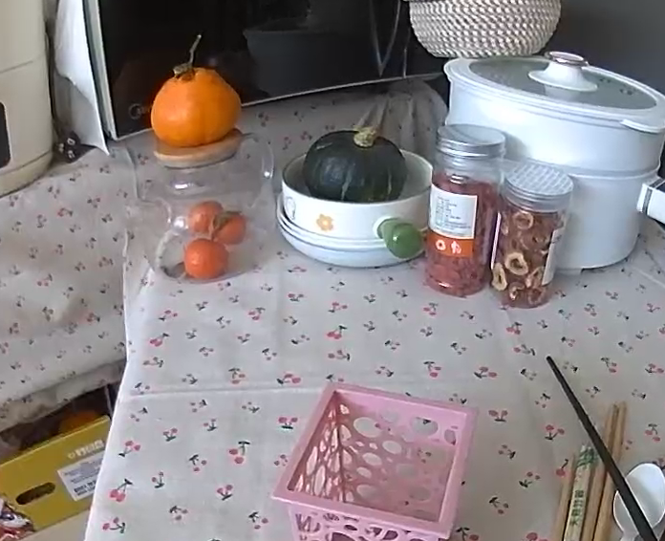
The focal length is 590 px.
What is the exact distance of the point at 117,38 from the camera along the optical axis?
551 mm

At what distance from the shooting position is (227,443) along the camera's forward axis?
0.391 m

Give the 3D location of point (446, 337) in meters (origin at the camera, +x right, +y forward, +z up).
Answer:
(0.096, 0.485, -0.056)

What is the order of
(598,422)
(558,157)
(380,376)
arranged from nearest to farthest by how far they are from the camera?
(598,422)
(380,376)
(558,157)

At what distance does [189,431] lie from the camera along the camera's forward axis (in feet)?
1.321

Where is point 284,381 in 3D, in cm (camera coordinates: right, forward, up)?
(-3.7, 44.4, -8.4)

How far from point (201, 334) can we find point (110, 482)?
0.162m

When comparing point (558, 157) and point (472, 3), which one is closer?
point (558, 157)

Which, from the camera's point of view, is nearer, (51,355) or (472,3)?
(472,3)

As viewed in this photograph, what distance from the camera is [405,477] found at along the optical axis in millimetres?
307

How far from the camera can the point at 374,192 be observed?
0.561 metres

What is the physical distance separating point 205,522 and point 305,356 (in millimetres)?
168

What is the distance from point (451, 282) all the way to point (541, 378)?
0.432 feet

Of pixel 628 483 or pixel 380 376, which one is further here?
pixel 380 376

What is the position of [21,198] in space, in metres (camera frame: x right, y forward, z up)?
(-0.353, 0.604, 0.103)

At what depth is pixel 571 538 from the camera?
302 millimetres

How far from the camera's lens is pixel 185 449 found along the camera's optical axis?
0.388m

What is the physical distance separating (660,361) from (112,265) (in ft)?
2.007

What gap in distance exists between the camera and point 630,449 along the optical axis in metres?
0.372

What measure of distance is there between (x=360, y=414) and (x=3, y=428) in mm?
534

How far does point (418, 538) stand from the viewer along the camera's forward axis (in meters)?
0.228

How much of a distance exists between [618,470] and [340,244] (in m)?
0.316

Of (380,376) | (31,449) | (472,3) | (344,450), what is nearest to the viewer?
(344,450)
